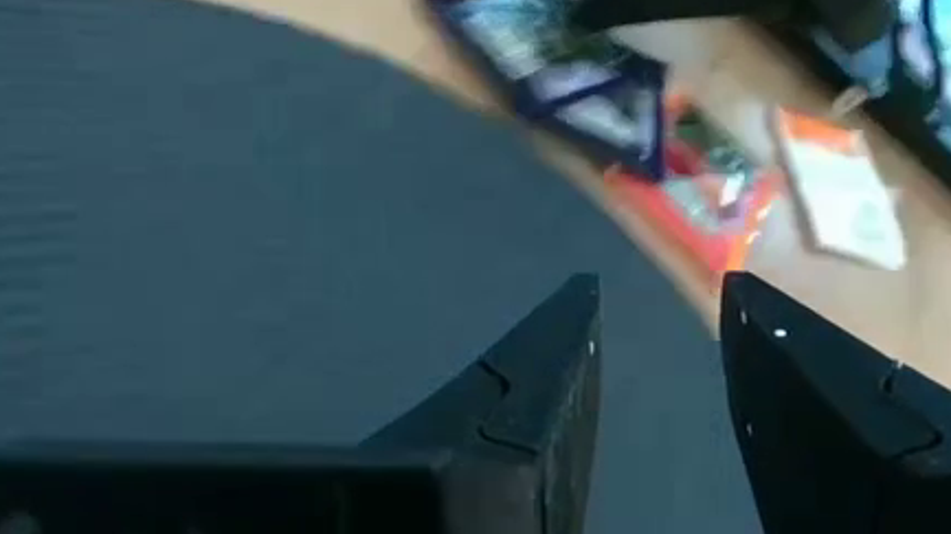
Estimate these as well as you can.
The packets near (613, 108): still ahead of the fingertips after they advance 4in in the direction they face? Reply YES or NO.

YES.

